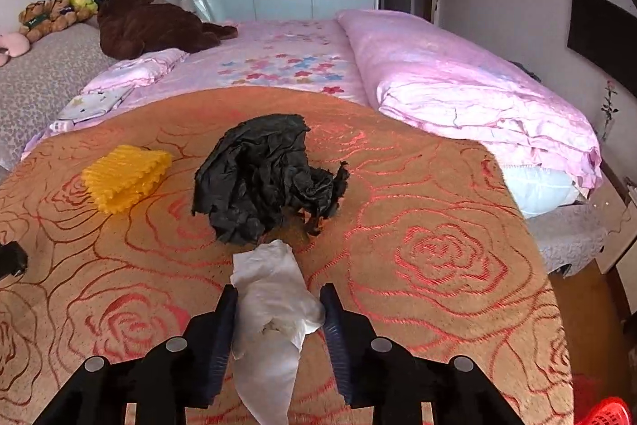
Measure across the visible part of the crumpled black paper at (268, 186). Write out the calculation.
Actual span ~ 7.7 cm
Edge pixels: (220, 138), (317, 235)
Span in the image = sqrt((317 - 220)**2 + (235 - 138)**2) = 137 px
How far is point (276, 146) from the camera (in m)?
0.139
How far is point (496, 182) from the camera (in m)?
0.195
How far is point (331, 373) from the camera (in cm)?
11.3
